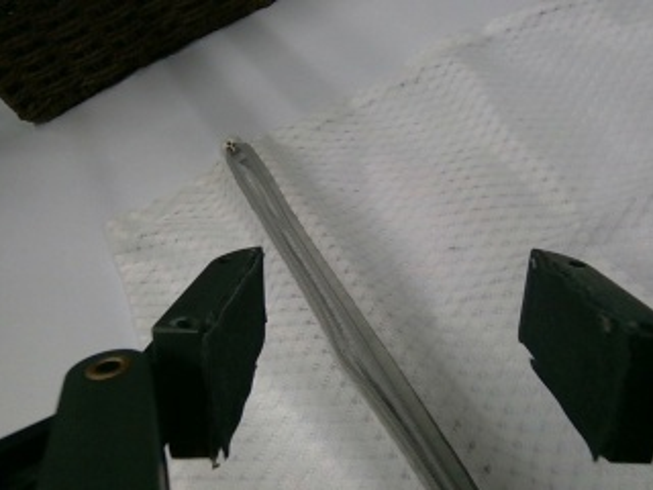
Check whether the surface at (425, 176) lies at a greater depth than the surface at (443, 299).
Yes

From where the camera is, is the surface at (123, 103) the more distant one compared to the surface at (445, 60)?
Yes

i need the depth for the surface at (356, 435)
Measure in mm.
150mm

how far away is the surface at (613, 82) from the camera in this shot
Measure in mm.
212mm

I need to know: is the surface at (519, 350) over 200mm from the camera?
No

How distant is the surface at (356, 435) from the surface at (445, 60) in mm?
208mm

